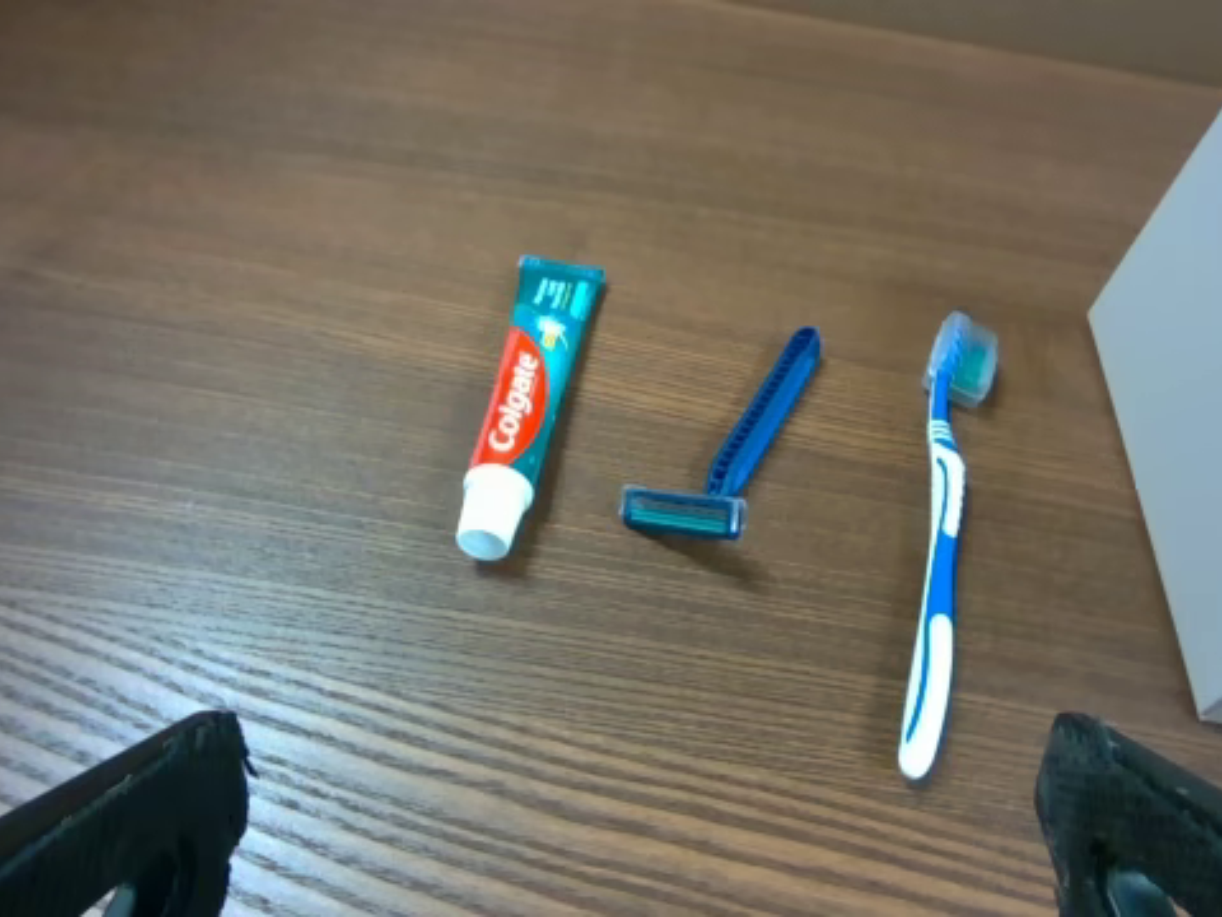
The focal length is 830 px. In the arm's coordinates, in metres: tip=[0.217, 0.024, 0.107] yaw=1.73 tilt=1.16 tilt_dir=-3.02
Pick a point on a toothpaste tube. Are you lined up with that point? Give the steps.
Toothpaste tube: pixel (558, 289)
Spot straight below the gripper: below the image
Error right in the image ≈ -0.026 m
Error up in the image ≈ 0.223 m
Image right, in the arm's axes = (cos(yaw), sin(yaw)) = (cos(1.73), sin(1.73)) = (-0.159, 0.987)
Image up, in the arm's axes = (-sin(yaw), cos(yaw)) = (-0.987, -0.159)
Move = error right * image right + error up * image up = -0.026 * (-0.159, 0.987) + 0.223 * (-0.987, -0.159) = (-0.216, -0.061) m
Goal = tip + move = (0.217, 0.024) + (-0.216, -0.061) = (0.001, -0.037) m
Distance to move = sqrt((-0.216)^2 + (-0.061)^2) = 0.224 m
Lined up (within 0.02 m)? 0.224 >= 0.02, so no
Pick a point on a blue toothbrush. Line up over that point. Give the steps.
Blue toothbrush: pixel (961, 373)
Spot straight below the gripper: below the image
Error right in the image ≈ 0.128 m
Error up in the image ≈ 0.192 m
Image right, in the arm's axes = (cos(yaw), sin(yaw)) = (cos(1.73), sin(1.73)) = (-0.159, 0.987)
Image up, in the arm's axes = (-sin(yaw), cos(yaw)) = (-0.987, -0.159)
Move = error right * image right + error up * image up = 0.128 * (-0.159, 0.987) + 0.192 * (-0.987, -0.159) = (-0.210, 0.096) m
Goal = tip + move = (0.217, 0.024) + (-0.210, 0.096) = (0.007, 0.120) m
Distance to move = sqrt((-0.210)^2 + 0.096^2) = 0.231 m
Already lined up (within 0.02 m)? 0.231 >= 0.02, so no
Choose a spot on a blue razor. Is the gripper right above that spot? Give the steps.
Blue razor: pixel (706, 513)
Spot straight below the gripper: below the image
Error right in the image ≈ 0.028 m
Error up in the image ≈ 0.119 m
Image right, in the arm's axes = (cos(yaw), sin(yaw)) = (cos(1.73), sin(1.73)) = (-0.159, 0.987)
Image up, in the arm's axes = (-sin(yaw), cos(yaw)) = (-0.987, -0.159)
Move = error right * image right + error up * image up = 0.028 * (-0.159, 0.987) + 0.119 * (-0.987, -0.159) = (-0.122, 0.009) m
Goal = tip + move = (0.217, 0.024) + (-0.122, 0.009) = (0.095, 0.033) m
Distance to move = sqrt((-0.122)^2 + 0.009^2) = 0.122 m
Lined up (within 0.02 m)? 0.122 >= 0.02, so no
